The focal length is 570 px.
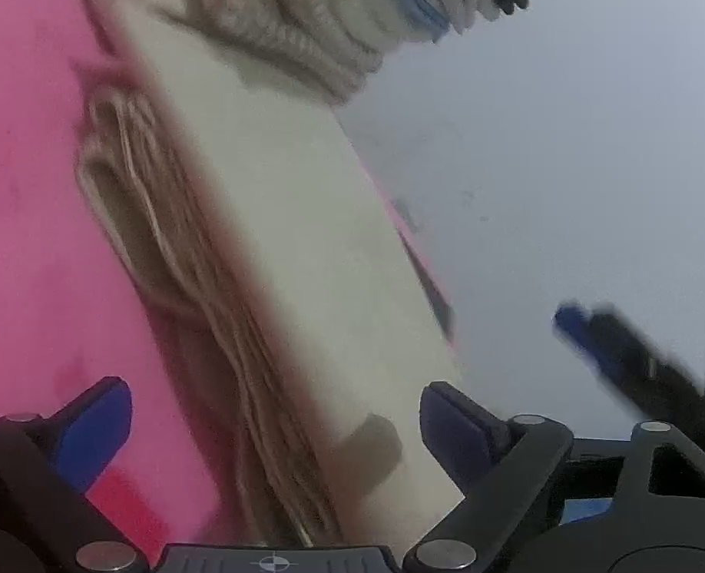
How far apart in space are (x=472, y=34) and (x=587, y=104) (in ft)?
0.94

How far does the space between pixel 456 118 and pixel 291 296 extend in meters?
1.07

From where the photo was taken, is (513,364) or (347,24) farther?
(513,364)

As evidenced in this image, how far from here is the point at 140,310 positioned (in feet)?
0.65

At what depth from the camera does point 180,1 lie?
0.913ft

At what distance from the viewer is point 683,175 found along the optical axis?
1087 mm

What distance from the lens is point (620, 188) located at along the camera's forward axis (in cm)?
113.2

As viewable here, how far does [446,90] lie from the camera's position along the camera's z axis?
1188mm

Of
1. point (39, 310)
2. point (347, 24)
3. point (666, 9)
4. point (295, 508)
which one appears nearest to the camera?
point (39, 310)

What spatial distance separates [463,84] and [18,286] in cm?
116.3

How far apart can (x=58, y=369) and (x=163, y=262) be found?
7.6 centimetres

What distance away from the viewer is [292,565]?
62mm

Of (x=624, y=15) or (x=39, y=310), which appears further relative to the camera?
(x=624, y=15)

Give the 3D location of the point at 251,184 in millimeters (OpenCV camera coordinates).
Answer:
(-42, -43, 237)

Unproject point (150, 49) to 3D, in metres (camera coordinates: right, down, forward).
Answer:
(-0.091, -0.109, 0.239)

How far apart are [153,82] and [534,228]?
1.08 metres

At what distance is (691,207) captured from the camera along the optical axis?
3.597ft

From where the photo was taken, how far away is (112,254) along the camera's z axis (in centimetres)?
19.6

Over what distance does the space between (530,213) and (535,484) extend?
118.5 cm

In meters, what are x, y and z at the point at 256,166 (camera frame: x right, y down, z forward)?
(-0.042, -0.053, 0.250)

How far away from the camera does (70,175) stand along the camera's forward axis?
192 millimetres

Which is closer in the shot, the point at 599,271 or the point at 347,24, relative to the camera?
the point at 347,24

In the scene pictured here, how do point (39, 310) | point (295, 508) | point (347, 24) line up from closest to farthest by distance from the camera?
point (39, 310) → point (295, 508) → point (347, 24)
